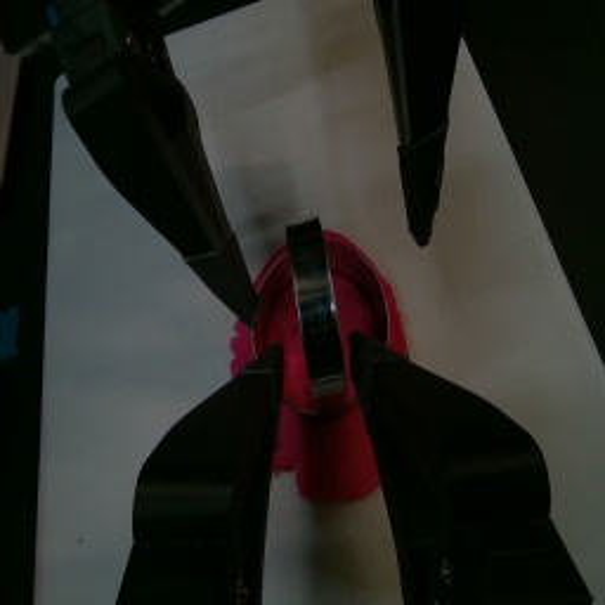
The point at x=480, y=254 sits 17.5 centimetres from the camera.
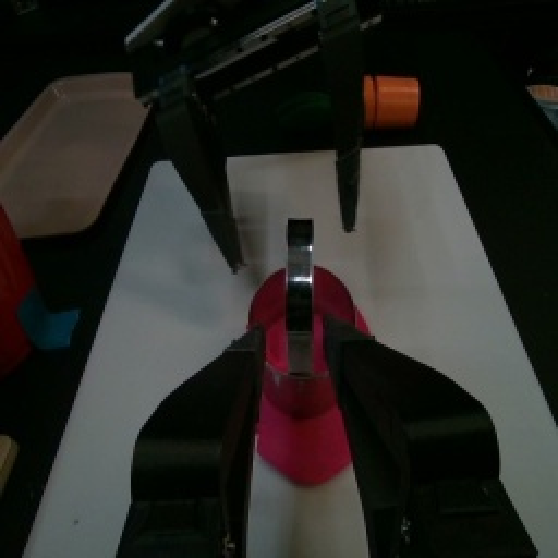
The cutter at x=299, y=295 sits 12.8 centimetres from the camera.
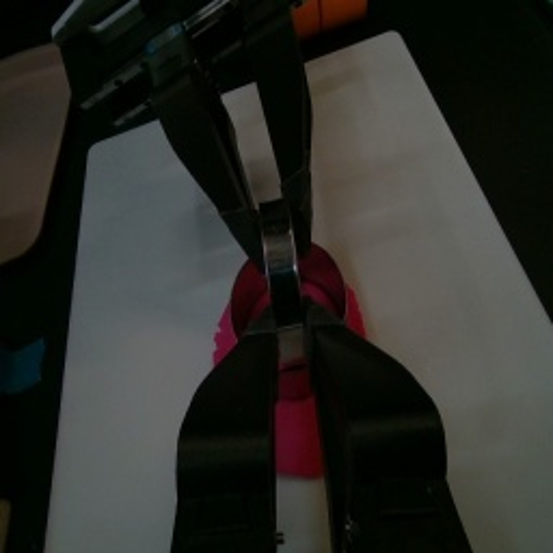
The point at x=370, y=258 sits 18.8 centimetres from the camera.
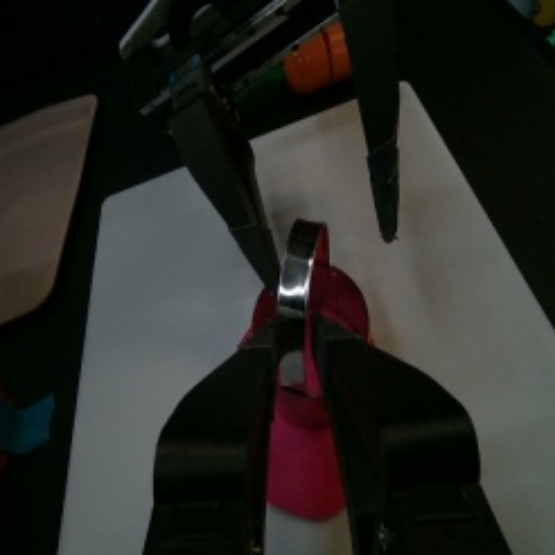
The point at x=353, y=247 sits 22.7 centimetres from the camera.
